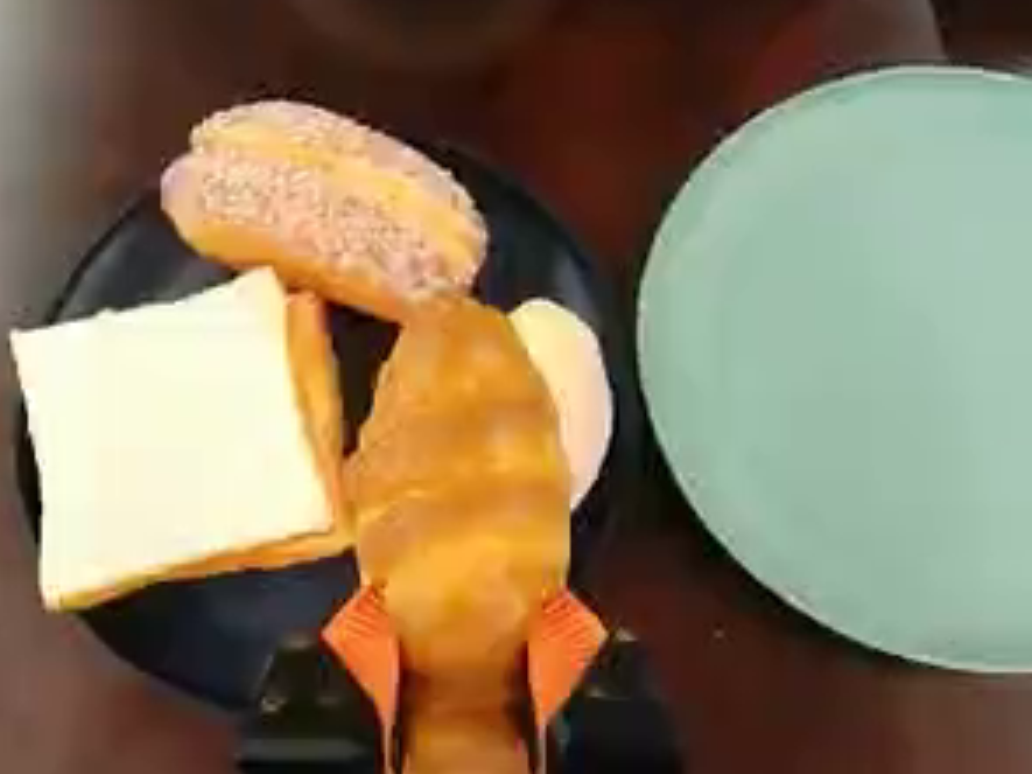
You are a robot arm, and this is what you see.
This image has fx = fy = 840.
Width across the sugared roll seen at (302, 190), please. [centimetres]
6.7 cm
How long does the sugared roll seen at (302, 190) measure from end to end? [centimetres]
12.4 cm
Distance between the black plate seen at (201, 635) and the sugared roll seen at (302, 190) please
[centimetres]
17.7 cm
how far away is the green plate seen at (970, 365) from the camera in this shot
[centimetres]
34.6 cm
